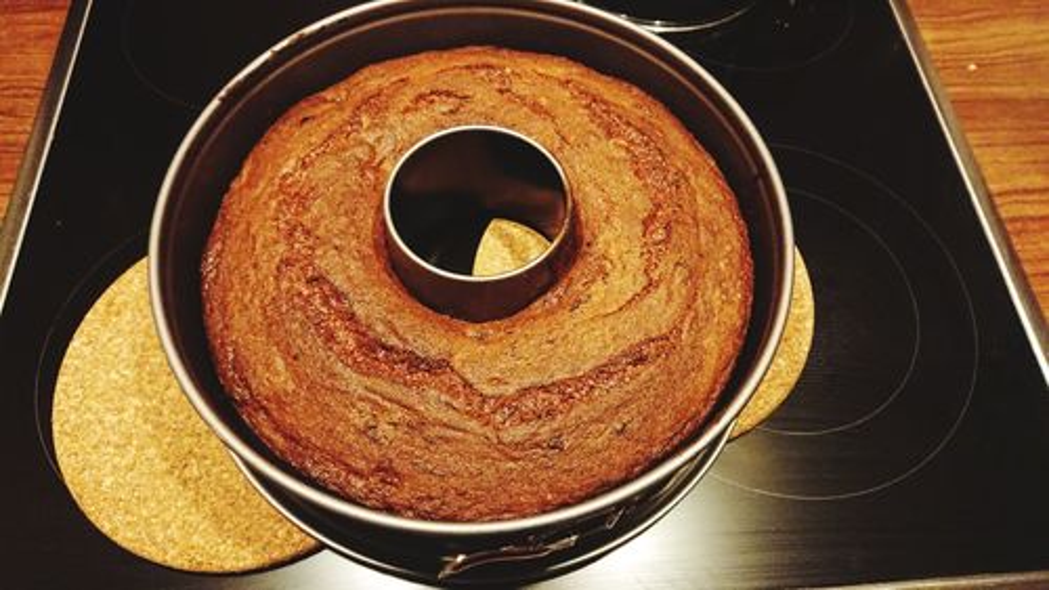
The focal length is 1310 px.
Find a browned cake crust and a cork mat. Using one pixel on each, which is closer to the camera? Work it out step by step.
Browned cake crust: at (464, 376), depth ≈ 56.9 cm
Cork mat: at (154, 450), depth ≈ 68.0 cm
Depths: 56.9 < 68.0
Closer to the camera: browned cake crust
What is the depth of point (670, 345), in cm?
58.3
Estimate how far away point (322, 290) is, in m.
0.58
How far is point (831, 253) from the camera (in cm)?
74.9
